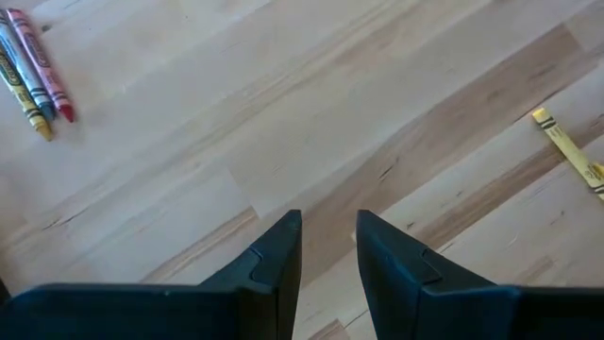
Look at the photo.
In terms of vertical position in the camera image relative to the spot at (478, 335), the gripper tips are further up.
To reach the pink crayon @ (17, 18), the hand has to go left.
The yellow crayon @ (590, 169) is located 0.232 meters from the end effector's fingertips.
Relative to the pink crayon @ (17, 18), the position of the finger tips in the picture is lower.
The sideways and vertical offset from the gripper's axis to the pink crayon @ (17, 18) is 0.218 meters left and 0.085 meters up.
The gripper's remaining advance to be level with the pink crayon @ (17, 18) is 0.147 meters.
